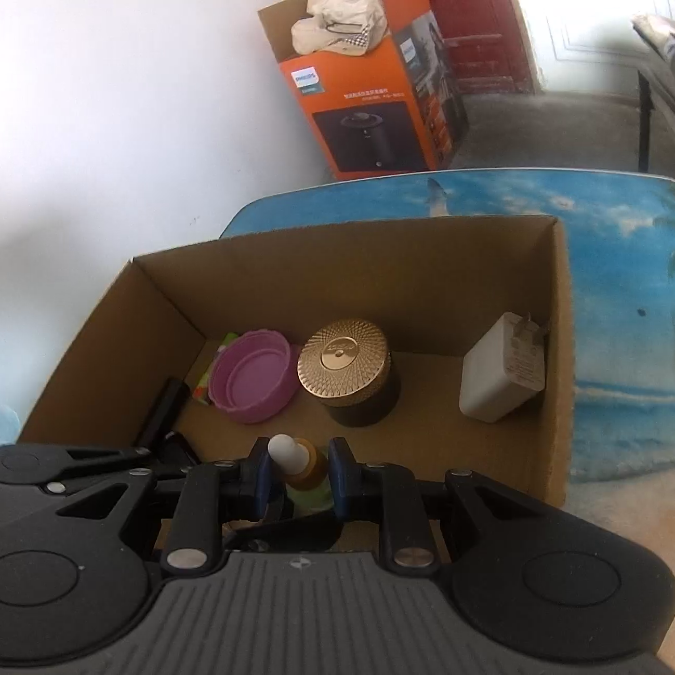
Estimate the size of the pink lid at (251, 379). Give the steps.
Physical size ≈ 7.1 cm
Opposite edges: (227, 414), (283, 335)
Size in pixels = sqrt((283 - 227)^2 + (414 - 335)^2) = 97 px
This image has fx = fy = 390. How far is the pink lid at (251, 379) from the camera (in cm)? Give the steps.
Depth = focal length * physical size / size in pixels = 390 * 7.1 / 97 = 28.5 cm
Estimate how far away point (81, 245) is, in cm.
77.3
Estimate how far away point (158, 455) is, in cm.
30.7
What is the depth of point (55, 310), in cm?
75.3
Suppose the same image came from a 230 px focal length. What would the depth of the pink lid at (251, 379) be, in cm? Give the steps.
Depth = focal length * physical size / size in pixels = 230 * 7.1 / 97 = 16.8 cm
